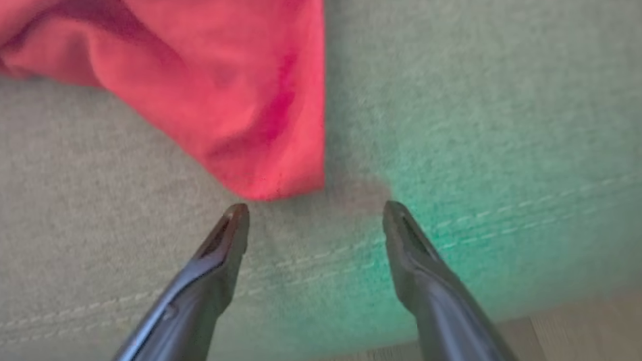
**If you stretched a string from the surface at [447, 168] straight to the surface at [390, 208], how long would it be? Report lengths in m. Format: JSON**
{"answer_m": 0.022}

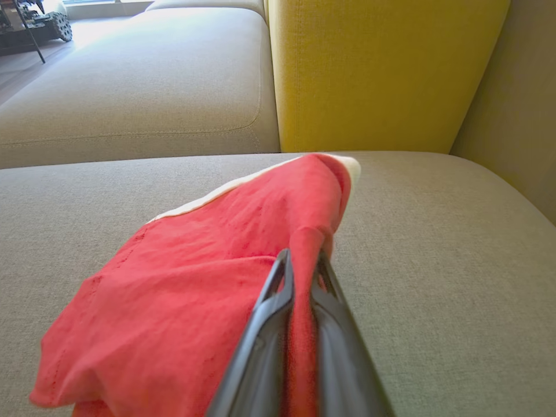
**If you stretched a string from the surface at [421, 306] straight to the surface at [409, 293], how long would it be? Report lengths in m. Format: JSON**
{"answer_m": 0.013}

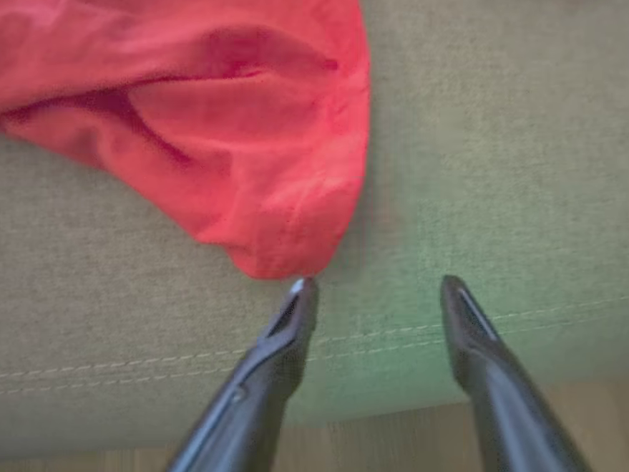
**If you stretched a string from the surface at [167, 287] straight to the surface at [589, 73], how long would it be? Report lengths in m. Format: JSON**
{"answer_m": 0.197}

